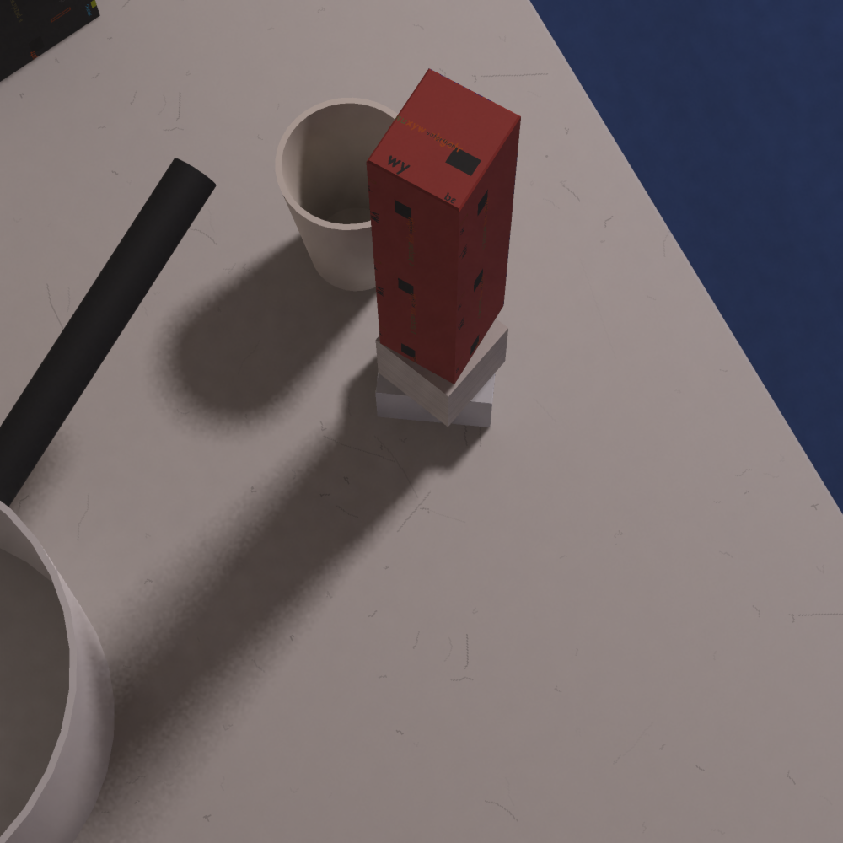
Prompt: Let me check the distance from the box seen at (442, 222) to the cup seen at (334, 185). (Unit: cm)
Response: About 25.5 cm

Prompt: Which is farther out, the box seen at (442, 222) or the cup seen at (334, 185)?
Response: The cup

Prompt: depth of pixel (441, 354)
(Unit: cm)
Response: About 82.9 cm

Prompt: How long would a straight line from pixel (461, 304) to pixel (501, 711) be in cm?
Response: About 21.8 cm

